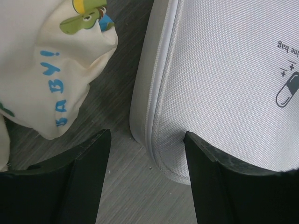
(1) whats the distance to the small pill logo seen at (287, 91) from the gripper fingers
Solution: Roughly 0.147 m.
